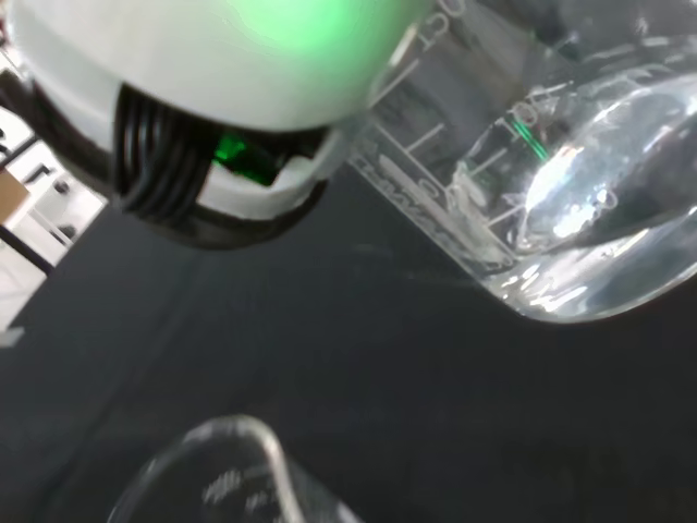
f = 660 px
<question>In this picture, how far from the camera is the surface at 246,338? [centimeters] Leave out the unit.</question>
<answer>42</answer>
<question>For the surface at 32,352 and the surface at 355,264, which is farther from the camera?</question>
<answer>surface at 32,352</answer>
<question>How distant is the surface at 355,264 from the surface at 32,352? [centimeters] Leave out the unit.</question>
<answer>32</answer>
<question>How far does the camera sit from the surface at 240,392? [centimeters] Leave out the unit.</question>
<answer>39</answer>
